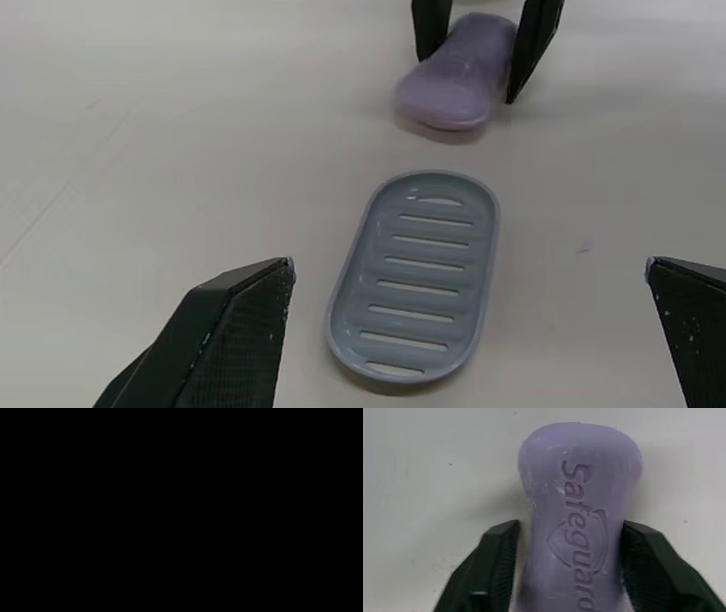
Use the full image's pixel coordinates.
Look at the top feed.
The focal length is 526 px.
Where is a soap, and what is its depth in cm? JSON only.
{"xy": [459, 74], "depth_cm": 26.4}
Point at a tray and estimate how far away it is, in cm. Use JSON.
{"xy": [415, 276], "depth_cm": 20.2}
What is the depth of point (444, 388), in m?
0.176
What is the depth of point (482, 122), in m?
0.259
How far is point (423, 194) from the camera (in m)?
0.231
